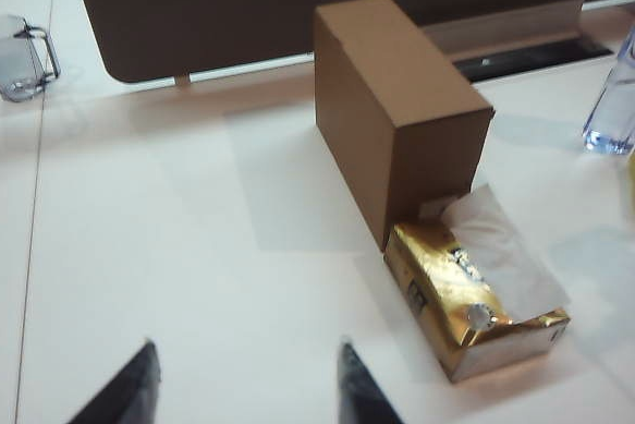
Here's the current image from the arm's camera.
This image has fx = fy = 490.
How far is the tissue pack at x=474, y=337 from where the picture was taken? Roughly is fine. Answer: approximately 39 cm
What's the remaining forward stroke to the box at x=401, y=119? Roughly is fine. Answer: approximately 32 cm
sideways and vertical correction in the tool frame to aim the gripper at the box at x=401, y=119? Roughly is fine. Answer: right 9 cm; down 9 cm
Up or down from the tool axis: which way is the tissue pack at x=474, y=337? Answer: down
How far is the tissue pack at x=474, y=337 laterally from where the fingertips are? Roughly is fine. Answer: right 15 cm
